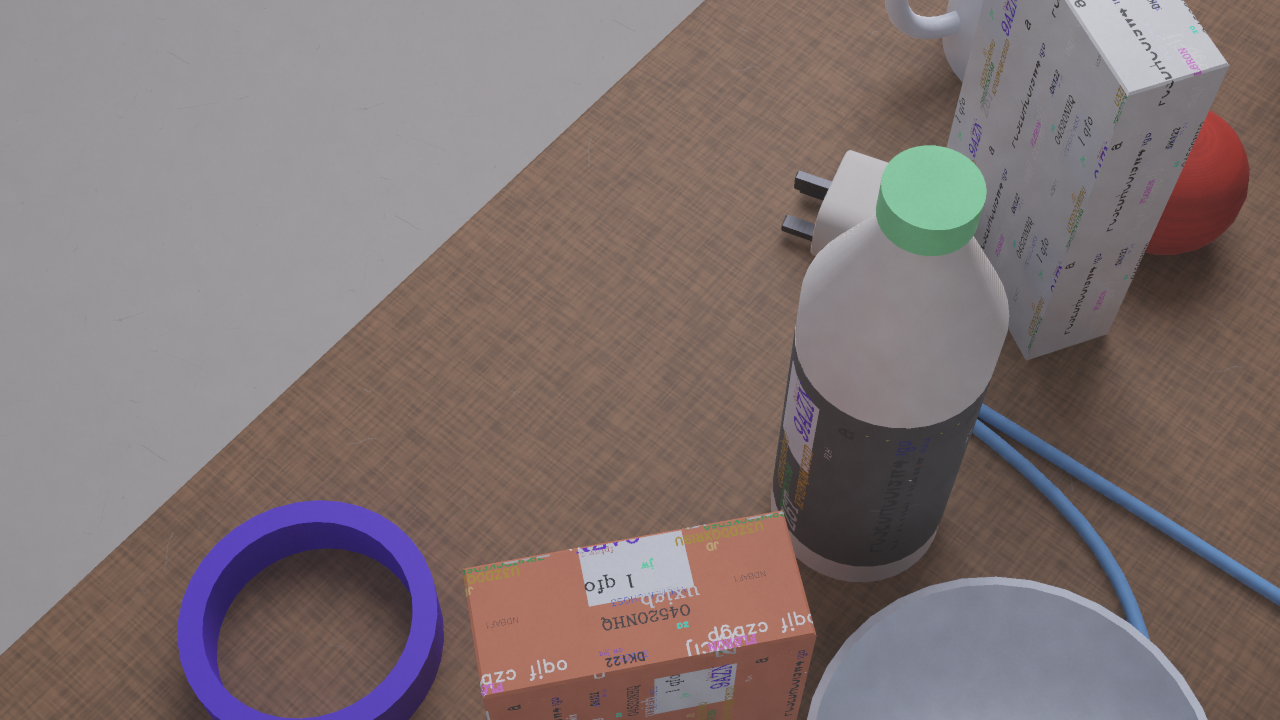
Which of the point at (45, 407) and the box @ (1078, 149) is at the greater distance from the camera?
The point at (45, 407).
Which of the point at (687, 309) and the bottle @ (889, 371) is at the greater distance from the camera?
The point at (687, 309).
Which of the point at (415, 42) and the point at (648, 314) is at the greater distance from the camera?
The point at (415, 42).
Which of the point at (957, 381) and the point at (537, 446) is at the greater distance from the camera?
The point at (537, 446).
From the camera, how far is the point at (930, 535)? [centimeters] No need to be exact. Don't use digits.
Sixty-three centimetres.
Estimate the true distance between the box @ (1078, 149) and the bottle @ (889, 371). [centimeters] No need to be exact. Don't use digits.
Thirteen centimetres.
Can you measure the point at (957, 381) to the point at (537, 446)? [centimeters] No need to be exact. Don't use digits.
Twenty-one centimetres.
